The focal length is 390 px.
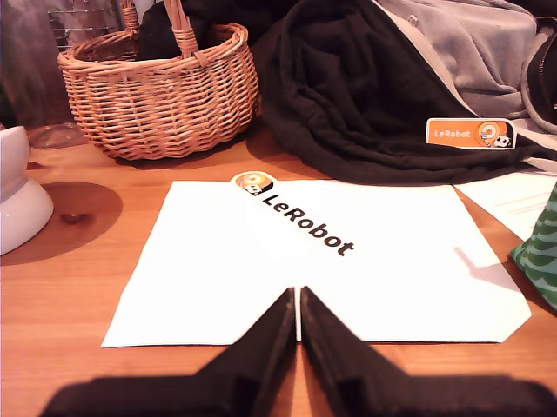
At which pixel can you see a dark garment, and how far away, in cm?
(365,95), 46.6 cm

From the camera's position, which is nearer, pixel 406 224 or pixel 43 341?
pixel 43 341

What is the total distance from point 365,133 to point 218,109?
0.169 meters

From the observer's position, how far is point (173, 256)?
0.334 meters

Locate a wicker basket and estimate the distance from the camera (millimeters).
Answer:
(161,87), 405 millimeters

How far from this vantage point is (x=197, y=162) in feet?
1.542

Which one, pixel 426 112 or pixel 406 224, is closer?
pixel 406 224

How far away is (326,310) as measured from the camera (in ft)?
0.356

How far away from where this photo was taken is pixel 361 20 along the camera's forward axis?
17.78 inches

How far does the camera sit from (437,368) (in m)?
0.245

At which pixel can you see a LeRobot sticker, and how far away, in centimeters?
(254, 183), 42.6 centimeters

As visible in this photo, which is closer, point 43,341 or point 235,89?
point 43,341

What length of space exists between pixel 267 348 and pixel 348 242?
0.260 metres

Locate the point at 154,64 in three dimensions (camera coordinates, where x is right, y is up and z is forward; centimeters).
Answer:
(-12.8, 14.6, 38.8)

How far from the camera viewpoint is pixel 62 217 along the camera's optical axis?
38.5cm

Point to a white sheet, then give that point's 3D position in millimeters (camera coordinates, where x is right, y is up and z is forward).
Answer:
[312,261], at (23, -40, 326)

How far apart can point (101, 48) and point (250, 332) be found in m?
0.500

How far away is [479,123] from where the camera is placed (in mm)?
467

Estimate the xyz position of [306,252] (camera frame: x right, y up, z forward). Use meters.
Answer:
(0.019, -0.033, 0.335)

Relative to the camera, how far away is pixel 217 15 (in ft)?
1.637

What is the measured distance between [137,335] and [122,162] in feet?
0.879
